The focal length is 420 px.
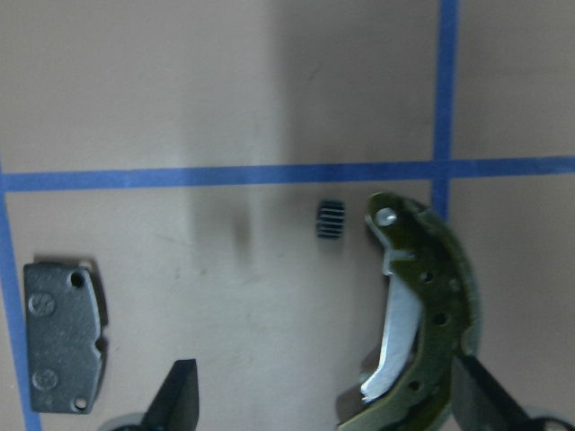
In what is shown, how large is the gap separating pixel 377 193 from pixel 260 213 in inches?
2.61

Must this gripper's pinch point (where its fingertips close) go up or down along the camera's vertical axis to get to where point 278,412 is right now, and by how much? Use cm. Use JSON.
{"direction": "down", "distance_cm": 6.4}

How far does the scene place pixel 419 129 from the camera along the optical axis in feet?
0.750

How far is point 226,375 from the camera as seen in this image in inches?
10.00

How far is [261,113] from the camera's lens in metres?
0.227

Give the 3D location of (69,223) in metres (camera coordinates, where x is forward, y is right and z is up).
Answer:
(0.238, -0.127, -0.005)

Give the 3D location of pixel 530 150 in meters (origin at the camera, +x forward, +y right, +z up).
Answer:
(0.231, 0.133, 0.036)

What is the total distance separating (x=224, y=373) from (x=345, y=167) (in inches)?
5.69

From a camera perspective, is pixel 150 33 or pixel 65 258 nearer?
pixel 150 33

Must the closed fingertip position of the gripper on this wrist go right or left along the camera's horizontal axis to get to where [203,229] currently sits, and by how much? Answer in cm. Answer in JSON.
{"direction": "left", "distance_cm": 6.2}

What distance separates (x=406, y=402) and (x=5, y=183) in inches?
10.05

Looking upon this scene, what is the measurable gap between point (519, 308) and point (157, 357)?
220 millimetres

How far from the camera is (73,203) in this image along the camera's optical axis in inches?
9.27

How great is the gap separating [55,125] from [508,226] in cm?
26.1

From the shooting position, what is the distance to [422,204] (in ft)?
0.753

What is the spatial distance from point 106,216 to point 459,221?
20.2 centimetres

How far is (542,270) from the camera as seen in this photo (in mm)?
244

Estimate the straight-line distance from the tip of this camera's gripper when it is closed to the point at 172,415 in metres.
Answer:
0.064

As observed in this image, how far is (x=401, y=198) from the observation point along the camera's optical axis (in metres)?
0.222

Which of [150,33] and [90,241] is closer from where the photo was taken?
[150,33]

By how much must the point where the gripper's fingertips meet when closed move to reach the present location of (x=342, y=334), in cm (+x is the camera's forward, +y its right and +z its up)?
(8.7, 1.9, -1.3)

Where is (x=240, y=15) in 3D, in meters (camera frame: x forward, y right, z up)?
(0.218, -0.027, 0.105)

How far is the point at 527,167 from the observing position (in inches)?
9.09

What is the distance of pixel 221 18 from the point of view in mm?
218
